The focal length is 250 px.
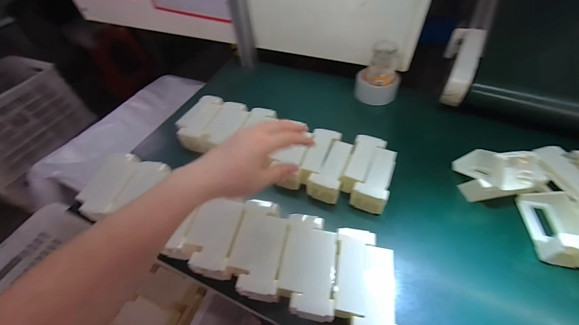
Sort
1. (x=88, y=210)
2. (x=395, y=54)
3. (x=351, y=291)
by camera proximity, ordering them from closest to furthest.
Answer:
(x=351, y=291)
(x=88, y=210)
(x=395, y=54)

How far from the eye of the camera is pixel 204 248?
37.0cm

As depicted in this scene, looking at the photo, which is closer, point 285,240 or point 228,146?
point 228,146

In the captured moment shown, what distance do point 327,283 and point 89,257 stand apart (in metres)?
0.26

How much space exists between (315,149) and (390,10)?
0.36 m

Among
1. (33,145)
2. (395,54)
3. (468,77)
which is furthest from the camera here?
(33,145)

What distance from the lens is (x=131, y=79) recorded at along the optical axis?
1941mm

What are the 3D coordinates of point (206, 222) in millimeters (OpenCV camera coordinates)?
(-131, 94, 396)

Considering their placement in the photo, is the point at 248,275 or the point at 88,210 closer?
the point at 248,275

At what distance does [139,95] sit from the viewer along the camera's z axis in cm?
95.4

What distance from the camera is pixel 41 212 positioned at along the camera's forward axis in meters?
0.66

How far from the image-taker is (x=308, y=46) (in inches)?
27.72

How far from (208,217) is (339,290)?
0.22 m

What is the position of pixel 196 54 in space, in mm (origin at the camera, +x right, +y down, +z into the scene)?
(-748, -873, 2031)

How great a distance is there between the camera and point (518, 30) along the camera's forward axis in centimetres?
117.2

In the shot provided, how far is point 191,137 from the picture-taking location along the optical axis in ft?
1.74

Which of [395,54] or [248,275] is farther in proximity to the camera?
[395,54]

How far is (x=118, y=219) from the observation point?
231 mm

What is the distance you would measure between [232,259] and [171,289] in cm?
42.2

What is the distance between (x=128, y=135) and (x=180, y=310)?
0.59m

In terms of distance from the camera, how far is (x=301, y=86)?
2.583 feet

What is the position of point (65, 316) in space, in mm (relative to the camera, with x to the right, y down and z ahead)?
(-177, 122, 200)

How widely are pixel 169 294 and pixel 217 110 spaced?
19.16 inches
